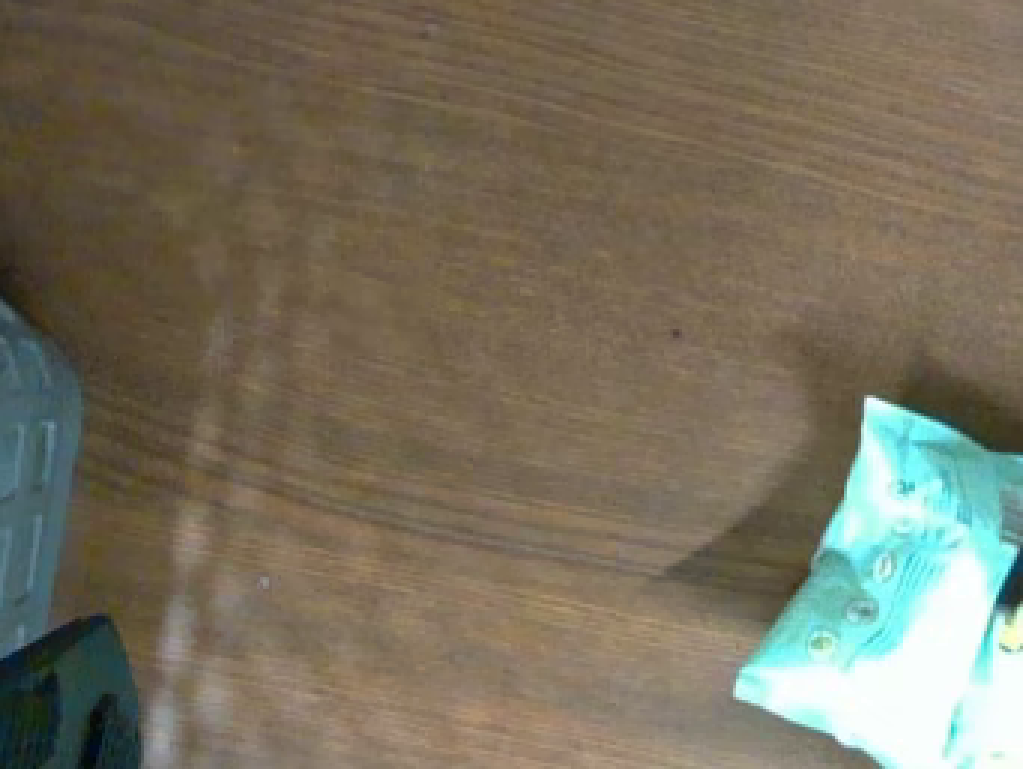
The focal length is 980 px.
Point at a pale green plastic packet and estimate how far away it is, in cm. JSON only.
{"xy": [871, 653], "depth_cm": 33.2}
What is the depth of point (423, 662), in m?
0.368
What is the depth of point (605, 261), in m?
0.379
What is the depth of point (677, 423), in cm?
37.8
